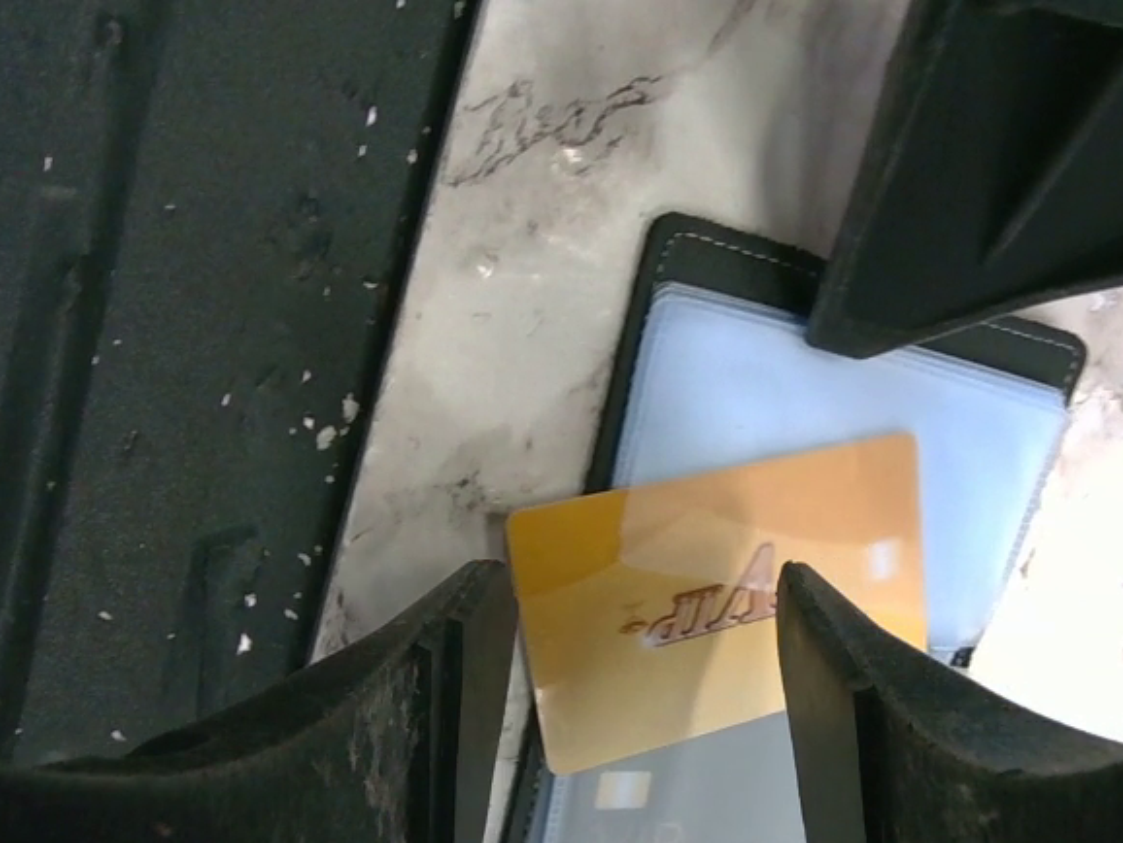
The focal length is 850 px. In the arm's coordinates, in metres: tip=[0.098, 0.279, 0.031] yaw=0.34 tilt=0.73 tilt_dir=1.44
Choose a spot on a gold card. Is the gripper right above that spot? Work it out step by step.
Gold card: at (646, 564)
Going straight down, the gripper lands at: (622, 559)
Gap right in the image ≈ 0.004 m
Gap up in the image ≈ -0.001 m
Image right, in the arm's axes = (cos(yaw), sin(yaw)) = (cos(0.34), sin(0.34)) = (0.943, 0.333)
Image up, in the arm's axes = (-sin(yaw), cos(yaw)) = (-0.333, 0.943)
Move = gap right · image right + gap up · image up = 0.004 · (0.943, 0.333) + (-0.001) · (-0.333, 0.943) = (0.004, 0.000) m
New position = tip + move = (0.098, 0.279) + (0.004, 0.000) = (0.102, 0.279) m
Distance to move = √(0.004² + 0.000²) = 0.004 m
Lined up (within 0.02 m)? 0.004 < 0.02, so yes
